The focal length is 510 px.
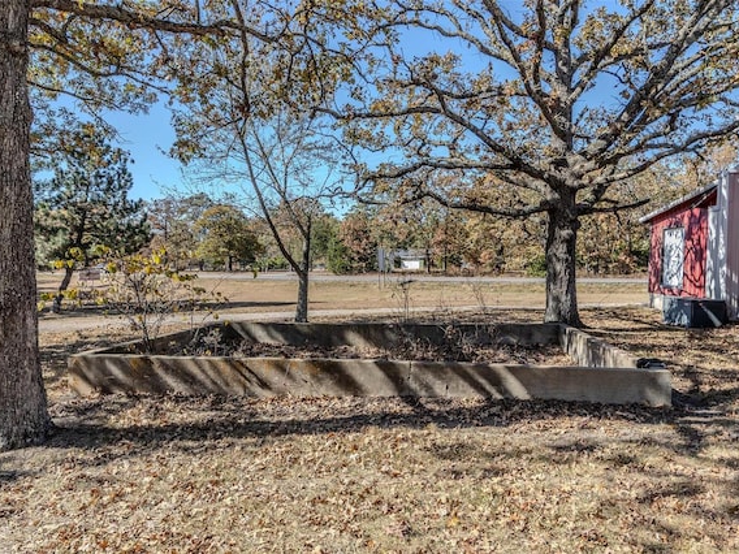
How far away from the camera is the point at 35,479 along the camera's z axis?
3.71 meters

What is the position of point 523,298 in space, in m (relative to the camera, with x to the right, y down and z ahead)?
(6.68, 0.93, 21.98)

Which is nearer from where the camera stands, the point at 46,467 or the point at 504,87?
the point at 46,467

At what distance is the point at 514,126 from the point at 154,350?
916cm

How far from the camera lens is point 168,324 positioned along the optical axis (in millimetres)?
9869

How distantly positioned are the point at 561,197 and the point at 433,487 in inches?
345

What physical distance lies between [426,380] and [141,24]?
4664 mm

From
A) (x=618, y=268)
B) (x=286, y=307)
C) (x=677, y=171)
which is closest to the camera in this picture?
(x=677, y=171)

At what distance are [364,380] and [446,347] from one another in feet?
8.18

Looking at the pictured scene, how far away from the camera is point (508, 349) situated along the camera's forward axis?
809 cm

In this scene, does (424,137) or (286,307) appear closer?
(424,137)

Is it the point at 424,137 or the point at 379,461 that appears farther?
the point at 424,137

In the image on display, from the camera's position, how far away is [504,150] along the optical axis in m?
9.93

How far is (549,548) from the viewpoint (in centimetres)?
269

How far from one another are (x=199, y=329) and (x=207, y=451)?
14.6 feet

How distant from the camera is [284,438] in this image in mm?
4381

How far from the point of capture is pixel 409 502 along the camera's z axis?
10.6ft

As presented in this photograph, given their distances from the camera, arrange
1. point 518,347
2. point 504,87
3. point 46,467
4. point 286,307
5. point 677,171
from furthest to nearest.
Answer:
point 286,307 → point 677,171 → point 504,87 → point 518,347 → point 46,467

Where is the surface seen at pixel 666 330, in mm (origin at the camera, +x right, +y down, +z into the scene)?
(6410, 1164, 10893)

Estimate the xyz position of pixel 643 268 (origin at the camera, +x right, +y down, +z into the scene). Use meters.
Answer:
(20.84, -0.64, 38.47)

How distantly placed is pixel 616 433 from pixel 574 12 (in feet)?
29.4

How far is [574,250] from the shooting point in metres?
11.2

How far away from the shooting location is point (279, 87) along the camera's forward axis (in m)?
7.72
